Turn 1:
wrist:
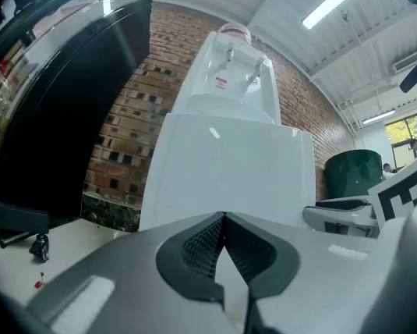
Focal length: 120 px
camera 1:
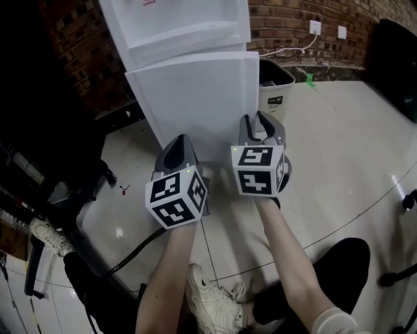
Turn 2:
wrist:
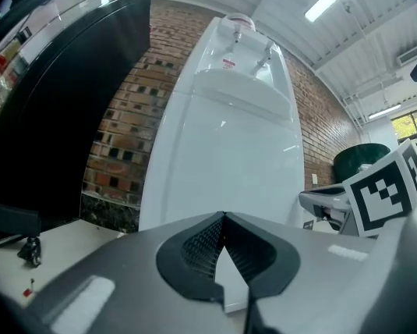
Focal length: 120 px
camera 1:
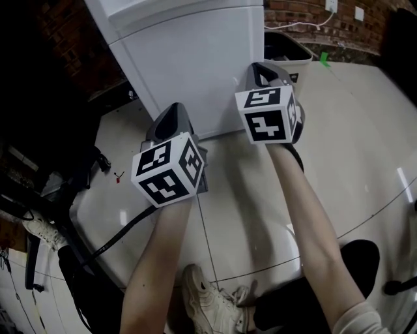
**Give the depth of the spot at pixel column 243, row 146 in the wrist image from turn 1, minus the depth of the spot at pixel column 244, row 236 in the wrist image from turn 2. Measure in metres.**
0.109 meters

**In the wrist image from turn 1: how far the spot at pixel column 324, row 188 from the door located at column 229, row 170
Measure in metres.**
1.633 meters

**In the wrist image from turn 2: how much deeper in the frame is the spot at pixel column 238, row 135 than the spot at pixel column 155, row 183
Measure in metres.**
0.035 meters

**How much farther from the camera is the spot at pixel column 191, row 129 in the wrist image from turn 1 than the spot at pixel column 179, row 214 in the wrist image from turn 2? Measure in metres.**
0.039 meters

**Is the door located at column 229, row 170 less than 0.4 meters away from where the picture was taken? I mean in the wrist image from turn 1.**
yes

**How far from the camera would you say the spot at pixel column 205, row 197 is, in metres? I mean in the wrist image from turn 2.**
0.162 meters

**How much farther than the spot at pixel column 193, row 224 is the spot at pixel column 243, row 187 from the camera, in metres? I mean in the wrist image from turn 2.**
0.089 meters

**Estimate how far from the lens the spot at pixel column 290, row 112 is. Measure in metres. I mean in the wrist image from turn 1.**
0.968 meters

